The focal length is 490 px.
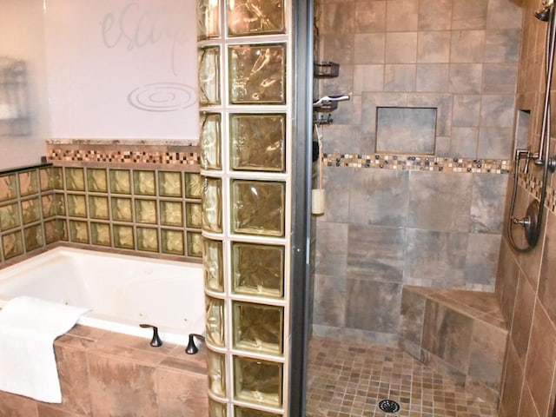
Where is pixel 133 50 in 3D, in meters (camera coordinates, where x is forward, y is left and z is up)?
(2.97, 0.88, 0.96)

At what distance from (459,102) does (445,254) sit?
907 millimetres

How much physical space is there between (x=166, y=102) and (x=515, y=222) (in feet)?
6.69

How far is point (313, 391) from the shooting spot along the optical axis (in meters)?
2.62

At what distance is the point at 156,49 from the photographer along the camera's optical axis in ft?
9.59

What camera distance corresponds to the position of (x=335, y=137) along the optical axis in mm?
3037

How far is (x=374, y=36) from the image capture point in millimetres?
2852

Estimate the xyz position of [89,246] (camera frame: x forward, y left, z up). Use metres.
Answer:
(3.35, 1.30, -0.26)

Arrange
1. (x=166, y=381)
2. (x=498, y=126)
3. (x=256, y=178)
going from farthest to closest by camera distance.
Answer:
(x=498, y=126) → (x=166, y=381) → (x=256, y=178)

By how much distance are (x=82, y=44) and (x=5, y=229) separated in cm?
124

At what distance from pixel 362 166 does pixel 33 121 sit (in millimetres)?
2123

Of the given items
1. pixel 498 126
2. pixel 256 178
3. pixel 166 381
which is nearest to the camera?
pixel 256 178

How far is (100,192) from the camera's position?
3236mm

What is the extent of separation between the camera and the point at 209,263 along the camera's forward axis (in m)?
1.58

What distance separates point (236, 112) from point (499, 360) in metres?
1.94

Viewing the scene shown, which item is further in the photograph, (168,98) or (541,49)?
(168,98)

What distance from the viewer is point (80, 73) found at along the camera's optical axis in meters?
3.11

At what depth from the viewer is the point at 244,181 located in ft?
4.82

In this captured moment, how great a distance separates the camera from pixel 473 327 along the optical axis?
8.48 ft

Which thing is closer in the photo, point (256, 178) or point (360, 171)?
point (256, 178)

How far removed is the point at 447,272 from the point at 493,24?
4.72ft

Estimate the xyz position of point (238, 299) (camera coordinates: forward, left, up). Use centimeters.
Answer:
(154, 13, -29)

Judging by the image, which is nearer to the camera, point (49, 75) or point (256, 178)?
point (256, 178)
